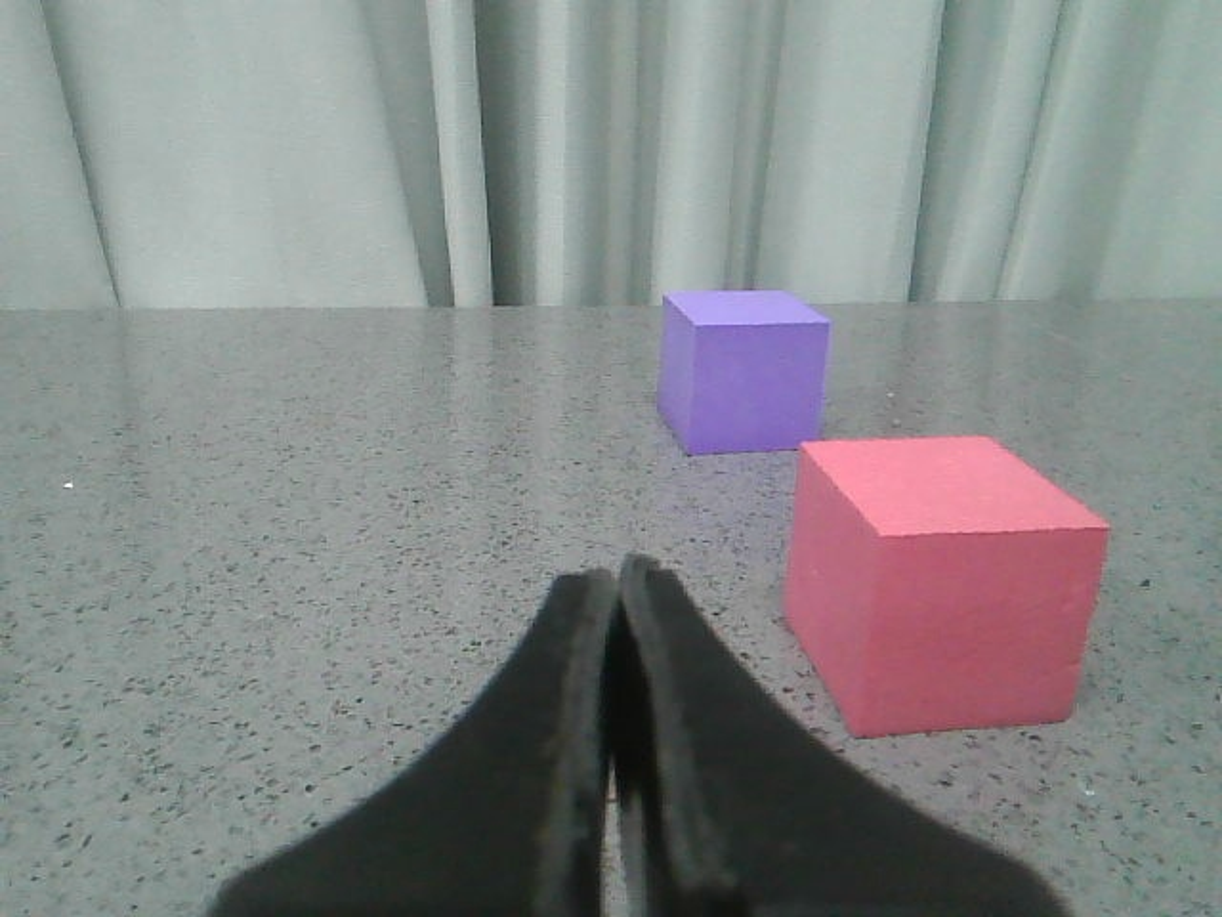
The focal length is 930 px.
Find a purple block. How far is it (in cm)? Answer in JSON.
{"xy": [743, 369], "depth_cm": 40.2}
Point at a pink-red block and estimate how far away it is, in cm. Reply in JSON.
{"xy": [940, 579], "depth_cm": 22.9}
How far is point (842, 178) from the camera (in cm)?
66.5
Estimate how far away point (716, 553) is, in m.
0.33
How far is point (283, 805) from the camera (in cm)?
21.6
